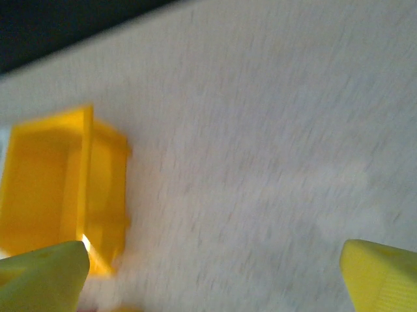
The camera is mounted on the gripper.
Along the direction of approach, how far does the yellow bin near (58,182) lie ahead of the tips, in inches? Answer: 8.9in.
Compared with the jaws, is the yellow bin near (58,182) on the left or the right? Answer: left
